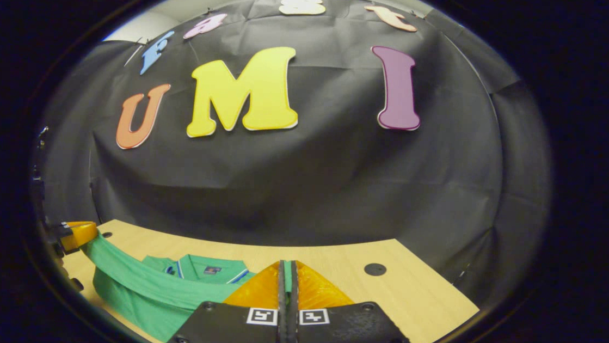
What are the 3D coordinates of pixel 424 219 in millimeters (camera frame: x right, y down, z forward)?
(384, 158, 432)

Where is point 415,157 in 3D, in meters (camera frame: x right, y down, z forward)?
(0.322, -0.052, 0.427)

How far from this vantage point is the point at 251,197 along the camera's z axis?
1.495 ft

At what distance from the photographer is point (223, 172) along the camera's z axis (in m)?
0.442

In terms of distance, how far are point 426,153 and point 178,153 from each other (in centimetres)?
75.0

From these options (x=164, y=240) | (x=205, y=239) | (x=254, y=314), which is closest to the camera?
(x=254, y=314)

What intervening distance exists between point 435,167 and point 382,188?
0.642ft

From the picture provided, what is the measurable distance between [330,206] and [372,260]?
20.5cm

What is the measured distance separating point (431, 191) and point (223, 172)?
619mm

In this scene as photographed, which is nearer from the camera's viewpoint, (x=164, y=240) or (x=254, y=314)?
(x=254, y=314)

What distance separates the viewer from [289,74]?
415mm

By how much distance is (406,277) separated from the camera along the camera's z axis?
0.265 m

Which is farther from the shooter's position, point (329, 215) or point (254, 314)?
point (329, 215)

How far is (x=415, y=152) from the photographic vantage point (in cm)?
42.5

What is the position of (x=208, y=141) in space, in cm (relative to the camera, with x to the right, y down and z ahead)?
(-27.0, -10.2, 43.6)

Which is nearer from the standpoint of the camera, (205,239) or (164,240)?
(164,240)

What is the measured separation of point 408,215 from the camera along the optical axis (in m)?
0.455

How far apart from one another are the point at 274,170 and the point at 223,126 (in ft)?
0.675

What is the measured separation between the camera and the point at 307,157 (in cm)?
44.1

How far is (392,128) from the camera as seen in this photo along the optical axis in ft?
1.367

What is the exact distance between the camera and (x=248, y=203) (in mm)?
458

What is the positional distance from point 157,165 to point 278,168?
41.7cm

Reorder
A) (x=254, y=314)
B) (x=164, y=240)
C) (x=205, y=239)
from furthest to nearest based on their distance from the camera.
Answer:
(x=205, y=239) → (x=164, y=240) → (x=254, y=314)
